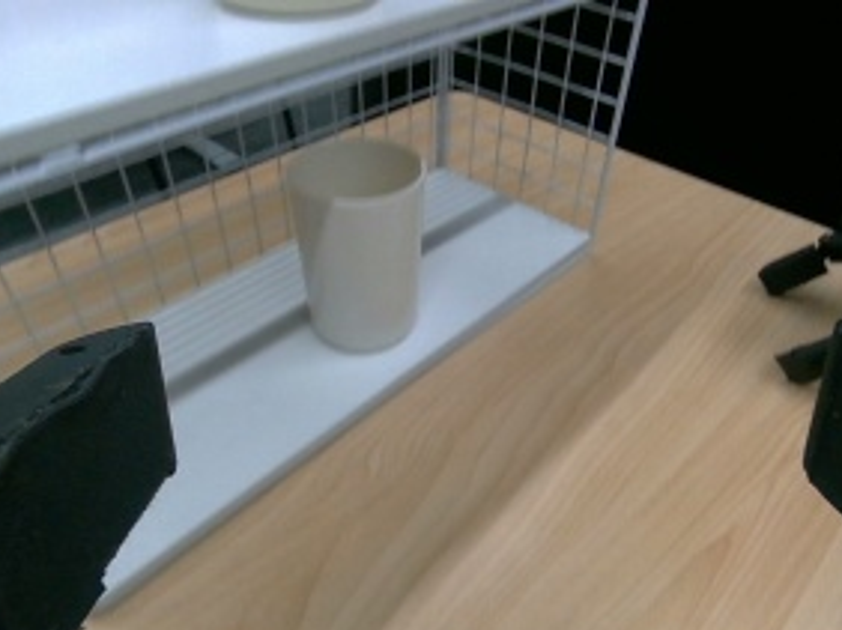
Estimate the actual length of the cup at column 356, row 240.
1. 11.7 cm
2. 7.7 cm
1. 11.7 cm

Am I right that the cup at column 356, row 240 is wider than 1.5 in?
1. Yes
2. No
1. Yes

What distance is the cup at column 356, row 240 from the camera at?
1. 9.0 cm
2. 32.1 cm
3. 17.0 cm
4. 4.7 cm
2. 32.1 cm

